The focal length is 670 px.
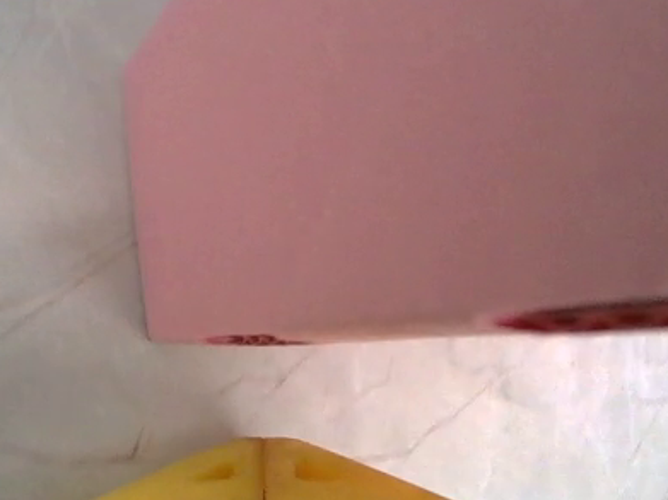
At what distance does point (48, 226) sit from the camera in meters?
0.085

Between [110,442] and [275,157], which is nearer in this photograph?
[275,157]

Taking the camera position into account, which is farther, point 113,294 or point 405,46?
point 113,294

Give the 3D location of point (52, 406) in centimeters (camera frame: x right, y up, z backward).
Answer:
(-3.6, -2.0, -8.2)

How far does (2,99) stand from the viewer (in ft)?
0.275

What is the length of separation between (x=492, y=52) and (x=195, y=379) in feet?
0.217

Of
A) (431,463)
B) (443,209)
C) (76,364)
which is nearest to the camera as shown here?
(443,209)

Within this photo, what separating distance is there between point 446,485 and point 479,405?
0.015 m

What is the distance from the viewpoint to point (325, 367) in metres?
0.104

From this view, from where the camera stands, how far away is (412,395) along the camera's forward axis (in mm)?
112

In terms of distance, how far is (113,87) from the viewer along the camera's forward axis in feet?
0.301

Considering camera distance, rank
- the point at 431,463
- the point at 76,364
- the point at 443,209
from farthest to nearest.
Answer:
the point at 431,463 > the point at 76,364 > the point at 443,209

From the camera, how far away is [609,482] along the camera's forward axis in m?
0.133

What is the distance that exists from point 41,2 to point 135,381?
2.13 inches

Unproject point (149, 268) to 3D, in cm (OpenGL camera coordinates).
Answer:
(-2.4, -0.2, -8.7)

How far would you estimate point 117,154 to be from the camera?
0.091 meters

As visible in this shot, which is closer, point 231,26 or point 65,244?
point 231,26

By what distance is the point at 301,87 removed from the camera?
5.5cm

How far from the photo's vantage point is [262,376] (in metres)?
0.098

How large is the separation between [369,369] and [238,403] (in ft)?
0.076

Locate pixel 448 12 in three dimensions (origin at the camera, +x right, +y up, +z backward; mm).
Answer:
(7, 15, -43)
